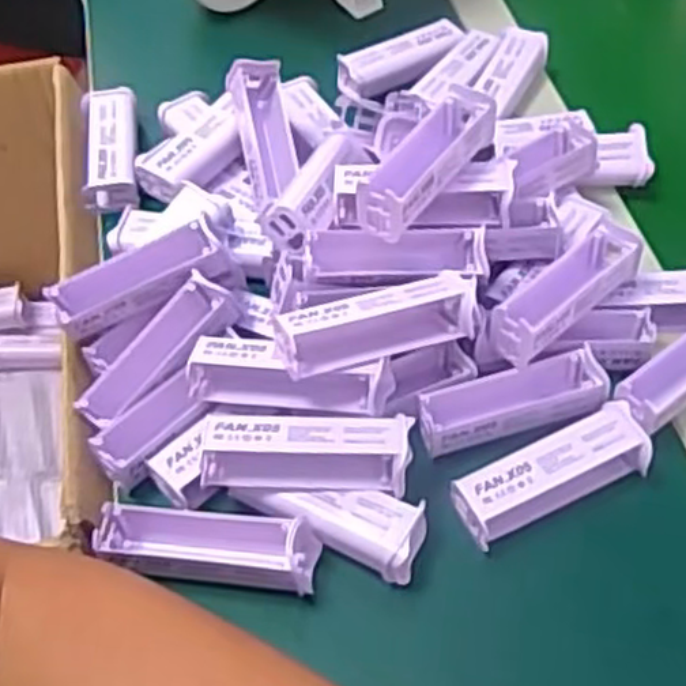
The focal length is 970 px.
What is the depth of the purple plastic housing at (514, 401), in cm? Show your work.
Edges: (420, 430), (608, 374)
Physical size ≈ 10.5 cm
Size in pixels = √((608 - 420)² + (430 - 374)²) = 196 px
Depth = focal length × physical size / size in pixels = 970 × 10.5 / 196 = 52.0 cm
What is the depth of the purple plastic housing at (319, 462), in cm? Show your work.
Edges: (202, 451), (411, 458)
Physical size ≈ 10.2 cm
Size in pixels = √((411 - 202)² + (458 - 451)²) = 209 px
Depth = focal length × physical size / size in pixels = 970 × 10.2 / 209 = 47.3 cm
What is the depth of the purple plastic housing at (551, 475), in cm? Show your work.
Edges: (462, 522), (643, 430)
Physical size ≈ 10.4 cm
Size in pixels = √((643 - 462)² + (522 - 430)²) = 203 px
Depth = focal length × physical size / size in pixels = 970 × 10.4 / 203 = 49.7 cm
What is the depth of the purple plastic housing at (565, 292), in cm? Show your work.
Edges: (493, 352), (638, 235)
Physical size ≈ 10.2 cm
Size in pixels = √((638 - 493)² + (352 - 235)²) = 186 px
Depth = focal length × physical size / size in pixels = 970 × 10.2 / 186 = 53.2 cm
